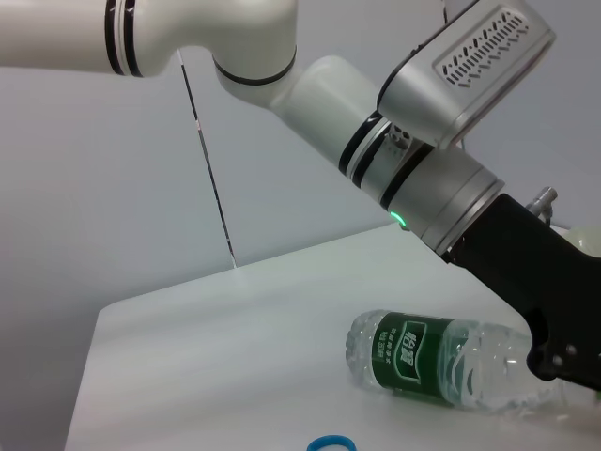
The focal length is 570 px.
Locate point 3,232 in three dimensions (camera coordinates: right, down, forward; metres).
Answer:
(-0.418, 0.008, 0.790)

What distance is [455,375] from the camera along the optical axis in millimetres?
392

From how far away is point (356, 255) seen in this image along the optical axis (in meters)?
0.803

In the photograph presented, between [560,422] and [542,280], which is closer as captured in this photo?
[542,280]

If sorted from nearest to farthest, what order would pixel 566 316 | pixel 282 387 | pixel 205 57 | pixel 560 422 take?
1. pixel 566 316
2. pixel 560 422
3. pixel 282 387
4. pixel 205 57

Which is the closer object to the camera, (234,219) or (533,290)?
(533,290)

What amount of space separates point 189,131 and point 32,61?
476 mm

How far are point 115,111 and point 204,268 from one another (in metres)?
0.260

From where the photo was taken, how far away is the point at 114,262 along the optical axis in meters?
0.837

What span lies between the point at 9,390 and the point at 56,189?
1.010 ft

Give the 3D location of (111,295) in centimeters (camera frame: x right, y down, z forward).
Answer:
(-28.9, 10.2, 84.6)

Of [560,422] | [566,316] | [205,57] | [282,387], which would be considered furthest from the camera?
[205,57]

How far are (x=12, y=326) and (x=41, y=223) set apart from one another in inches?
6.20

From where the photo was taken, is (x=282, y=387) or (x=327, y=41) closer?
(x=282, y=387)

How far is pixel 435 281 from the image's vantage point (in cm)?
65.4

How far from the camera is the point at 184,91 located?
2.660 feet

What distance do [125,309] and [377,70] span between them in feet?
1.665

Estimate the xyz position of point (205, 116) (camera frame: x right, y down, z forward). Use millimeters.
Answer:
(-147, -160, 825)

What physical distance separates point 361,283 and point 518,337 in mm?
311

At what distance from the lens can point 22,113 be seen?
767 millimetres

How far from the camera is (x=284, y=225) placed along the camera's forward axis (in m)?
0.887

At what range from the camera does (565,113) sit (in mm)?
683

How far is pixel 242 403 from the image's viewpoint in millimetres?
482
